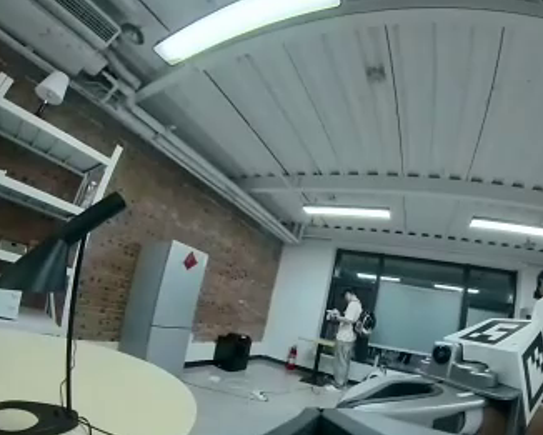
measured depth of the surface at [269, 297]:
482.5 cm
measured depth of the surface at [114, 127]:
249.9 cm
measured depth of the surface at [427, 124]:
196.1 cm
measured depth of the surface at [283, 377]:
337.0 cm
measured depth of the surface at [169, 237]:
301.9 cm
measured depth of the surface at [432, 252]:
388.0 cm
